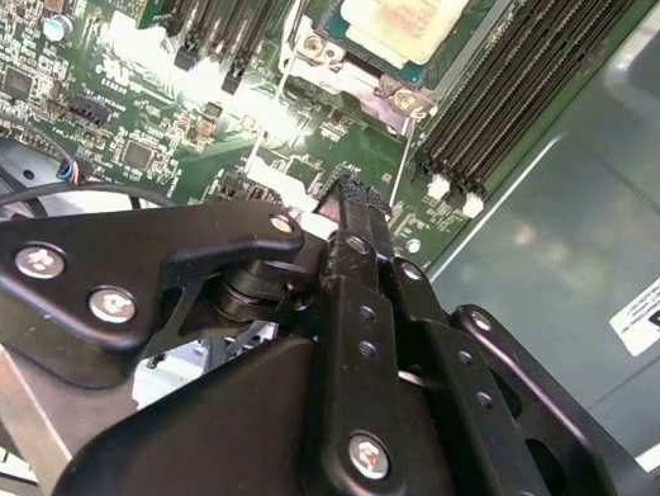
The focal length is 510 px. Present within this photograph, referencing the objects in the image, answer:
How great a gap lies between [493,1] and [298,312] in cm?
16.2

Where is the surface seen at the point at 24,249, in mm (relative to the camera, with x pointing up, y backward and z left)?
(0, -68, 43)

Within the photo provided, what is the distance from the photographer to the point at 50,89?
0.717 feet

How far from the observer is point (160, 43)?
20.9cm

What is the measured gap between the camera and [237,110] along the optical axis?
0.227 meters

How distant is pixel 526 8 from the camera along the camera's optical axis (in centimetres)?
20.3

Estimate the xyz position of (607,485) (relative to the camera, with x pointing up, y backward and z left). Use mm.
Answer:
(-40, -86, -47)

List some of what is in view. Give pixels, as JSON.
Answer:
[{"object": "thin wire locking lever", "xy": [404, 155]}]

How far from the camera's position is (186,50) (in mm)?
196

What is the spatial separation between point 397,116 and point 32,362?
18.2 cm

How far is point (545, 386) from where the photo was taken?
108 mm

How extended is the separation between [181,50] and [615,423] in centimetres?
19.5

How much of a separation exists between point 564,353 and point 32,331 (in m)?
0.167

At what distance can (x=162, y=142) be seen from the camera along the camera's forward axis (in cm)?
23.5

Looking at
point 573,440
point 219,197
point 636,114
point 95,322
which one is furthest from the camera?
point 219,197

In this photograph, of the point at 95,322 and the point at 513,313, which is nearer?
the point at 95,322

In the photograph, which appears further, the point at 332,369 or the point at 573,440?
the point at 573,440

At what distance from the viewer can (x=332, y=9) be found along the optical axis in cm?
20.0
